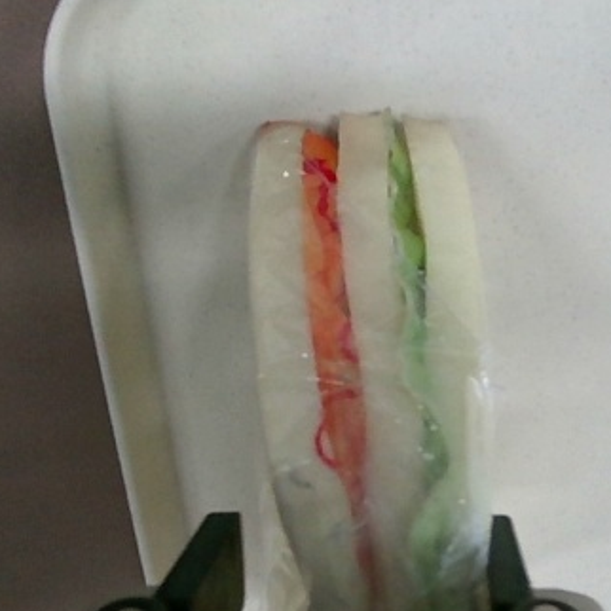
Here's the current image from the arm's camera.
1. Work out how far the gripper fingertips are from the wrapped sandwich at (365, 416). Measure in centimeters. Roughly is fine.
4 centimeters.
